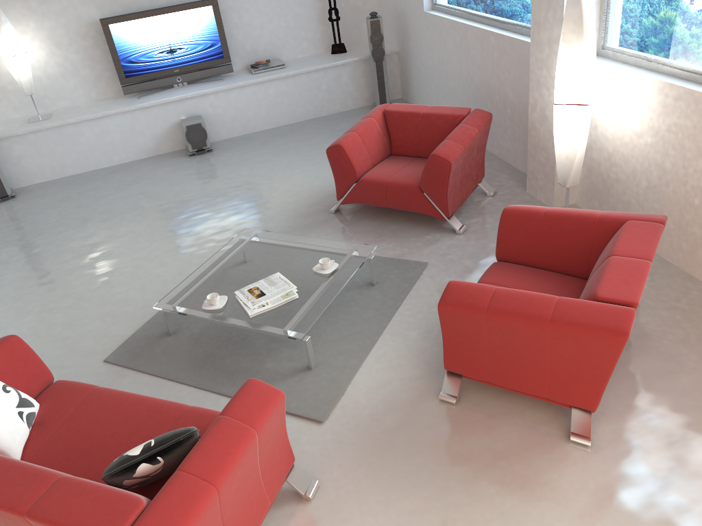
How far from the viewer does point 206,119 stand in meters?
7.45

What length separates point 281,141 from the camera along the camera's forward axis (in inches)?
288

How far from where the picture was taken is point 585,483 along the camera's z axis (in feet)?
9.31

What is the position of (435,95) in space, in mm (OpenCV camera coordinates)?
(991, -1962, 7117)

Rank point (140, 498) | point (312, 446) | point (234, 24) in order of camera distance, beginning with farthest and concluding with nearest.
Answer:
1. point (234, 24)
2. point (312, 446)
3. point (140, 498)

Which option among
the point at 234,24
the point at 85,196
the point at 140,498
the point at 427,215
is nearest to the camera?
the point at 140,498

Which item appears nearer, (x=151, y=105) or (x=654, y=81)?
(x=654, y=81)

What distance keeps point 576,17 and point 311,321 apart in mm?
2543

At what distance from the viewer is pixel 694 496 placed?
107 inches

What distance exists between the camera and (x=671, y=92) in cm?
380

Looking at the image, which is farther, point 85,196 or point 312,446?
point 85,196

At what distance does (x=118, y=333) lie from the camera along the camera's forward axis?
14.3 ft

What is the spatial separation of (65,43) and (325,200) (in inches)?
154

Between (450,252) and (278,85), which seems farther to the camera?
(278,85)

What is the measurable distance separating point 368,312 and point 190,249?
76.0 inches

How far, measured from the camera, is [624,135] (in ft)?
14.1

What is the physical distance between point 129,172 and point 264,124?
1.75 meters

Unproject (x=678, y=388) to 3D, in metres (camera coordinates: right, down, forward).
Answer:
(1.75, 0.67, 3.25)

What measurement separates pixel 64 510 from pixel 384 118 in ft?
13.9

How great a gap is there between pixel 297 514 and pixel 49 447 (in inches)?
49.2

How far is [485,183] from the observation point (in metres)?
5.43

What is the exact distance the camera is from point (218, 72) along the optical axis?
7.58 meters

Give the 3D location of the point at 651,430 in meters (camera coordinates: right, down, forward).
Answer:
(1.51, 0.84, 3.05)
